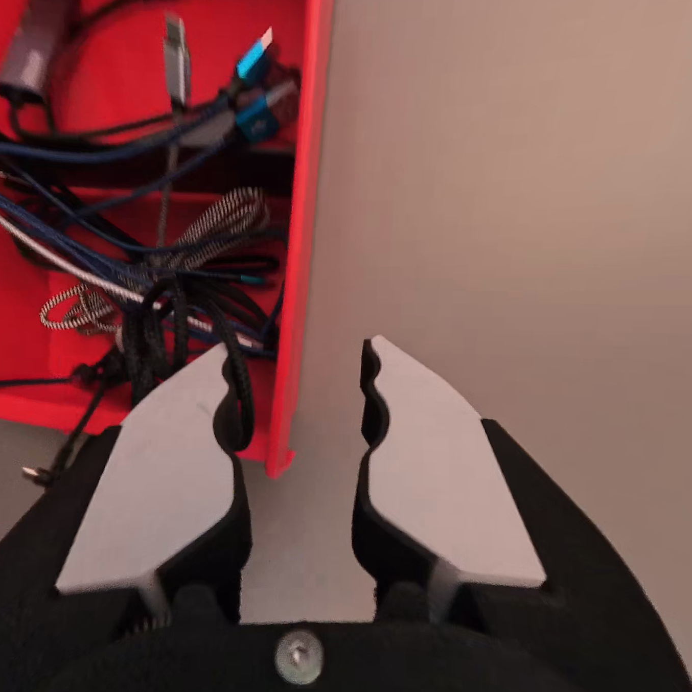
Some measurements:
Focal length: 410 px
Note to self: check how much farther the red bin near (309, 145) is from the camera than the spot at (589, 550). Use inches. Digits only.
3.5

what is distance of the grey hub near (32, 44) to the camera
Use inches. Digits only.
8.6

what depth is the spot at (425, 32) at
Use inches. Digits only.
9.8

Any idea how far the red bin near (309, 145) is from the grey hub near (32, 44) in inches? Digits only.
7.5

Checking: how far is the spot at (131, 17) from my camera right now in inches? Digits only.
10.2

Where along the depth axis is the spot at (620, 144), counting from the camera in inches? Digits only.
9.7

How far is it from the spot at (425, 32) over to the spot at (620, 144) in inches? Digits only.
4.9

